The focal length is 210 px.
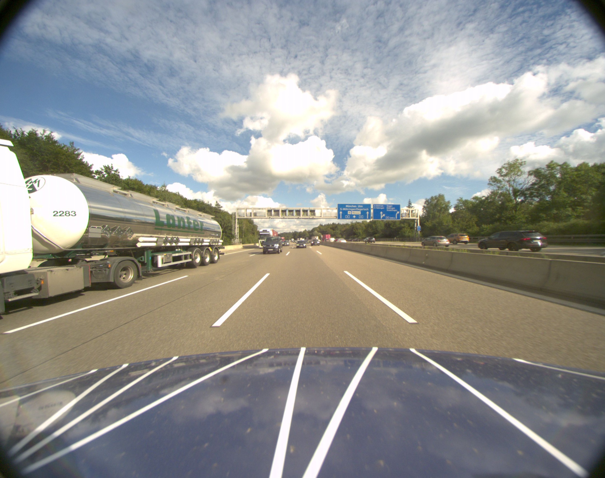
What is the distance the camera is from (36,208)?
5.03 metres

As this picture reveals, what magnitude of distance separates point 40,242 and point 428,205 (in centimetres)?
8633

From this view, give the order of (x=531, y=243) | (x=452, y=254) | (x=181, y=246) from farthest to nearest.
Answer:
(x=531, y=243), (x=181, y=246), (x=452, y=254)

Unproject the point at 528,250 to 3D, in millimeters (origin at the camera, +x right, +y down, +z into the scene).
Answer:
(15932, 670, 15065)

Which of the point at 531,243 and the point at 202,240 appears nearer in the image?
the point at 202,240

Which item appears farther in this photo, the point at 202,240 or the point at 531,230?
the point at 531,230

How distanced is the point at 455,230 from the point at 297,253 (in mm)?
43179

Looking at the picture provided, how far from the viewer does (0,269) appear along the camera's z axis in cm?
467

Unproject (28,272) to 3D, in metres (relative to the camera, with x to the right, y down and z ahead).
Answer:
(-6.31, 0.71, 4.87)

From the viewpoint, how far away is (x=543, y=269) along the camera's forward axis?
5.53 meters

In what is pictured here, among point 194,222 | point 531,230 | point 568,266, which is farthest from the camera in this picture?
point 531,230

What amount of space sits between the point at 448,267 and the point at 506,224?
39857 mm

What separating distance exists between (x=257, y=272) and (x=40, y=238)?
24.3ft

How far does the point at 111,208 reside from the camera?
7222 millimetres

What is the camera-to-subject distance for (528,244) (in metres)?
15.3

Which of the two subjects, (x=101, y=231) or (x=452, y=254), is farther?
(x=452, y=254)

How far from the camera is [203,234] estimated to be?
13609mm

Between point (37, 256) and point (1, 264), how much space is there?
2.02 feet

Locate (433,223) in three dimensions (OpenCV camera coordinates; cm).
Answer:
(3380, -473, 5540)

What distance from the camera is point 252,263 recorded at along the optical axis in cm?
1524

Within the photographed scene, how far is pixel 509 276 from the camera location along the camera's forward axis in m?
6.40

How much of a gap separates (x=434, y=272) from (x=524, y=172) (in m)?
42.8

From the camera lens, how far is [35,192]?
5.02 metres
